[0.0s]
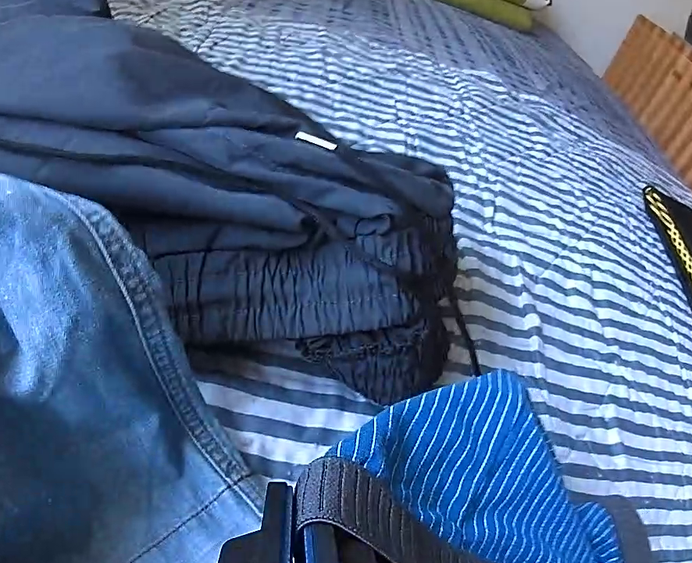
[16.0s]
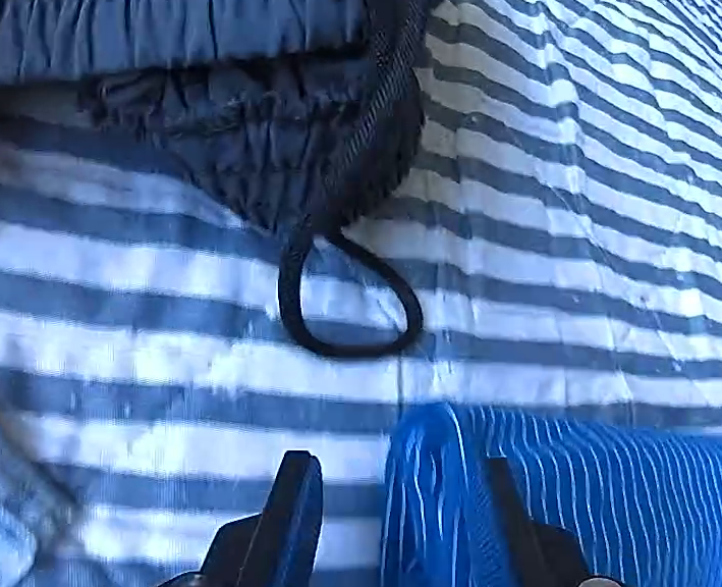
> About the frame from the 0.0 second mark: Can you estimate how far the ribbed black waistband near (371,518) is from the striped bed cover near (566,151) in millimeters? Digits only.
577
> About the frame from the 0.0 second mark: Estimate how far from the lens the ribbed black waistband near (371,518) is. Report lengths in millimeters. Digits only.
95
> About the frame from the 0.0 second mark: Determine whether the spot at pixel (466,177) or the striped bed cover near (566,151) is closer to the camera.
spot at pixel (466,177)
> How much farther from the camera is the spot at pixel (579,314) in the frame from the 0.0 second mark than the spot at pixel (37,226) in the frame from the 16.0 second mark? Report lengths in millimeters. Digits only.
209
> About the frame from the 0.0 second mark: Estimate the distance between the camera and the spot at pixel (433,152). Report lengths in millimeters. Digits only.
414
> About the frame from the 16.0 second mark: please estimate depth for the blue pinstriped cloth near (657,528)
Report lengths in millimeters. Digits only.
155
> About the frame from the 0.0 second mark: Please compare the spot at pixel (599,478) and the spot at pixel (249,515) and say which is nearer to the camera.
spot at pixel (249,515)
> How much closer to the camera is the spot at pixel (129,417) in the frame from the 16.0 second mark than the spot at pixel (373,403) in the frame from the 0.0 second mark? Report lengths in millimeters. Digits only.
114
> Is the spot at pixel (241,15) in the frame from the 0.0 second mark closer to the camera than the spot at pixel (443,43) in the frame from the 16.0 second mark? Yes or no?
No.
